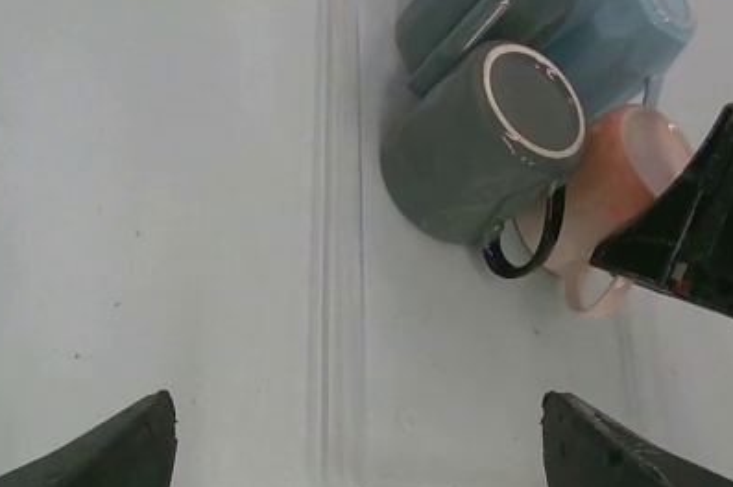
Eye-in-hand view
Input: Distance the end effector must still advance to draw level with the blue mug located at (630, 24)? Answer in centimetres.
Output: Approximately 34.5 centimetres
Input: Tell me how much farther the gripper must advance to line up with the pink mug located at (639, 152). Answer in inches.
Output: Approximately 10.3 inches
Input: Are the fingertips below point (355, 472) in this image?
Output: No
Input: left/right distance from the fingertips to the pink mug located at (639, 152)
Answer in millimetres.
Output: 163 millimetres to the right
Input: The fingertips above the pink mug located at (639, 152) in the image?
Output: No
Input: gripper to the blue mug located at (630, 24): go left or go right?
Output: Right
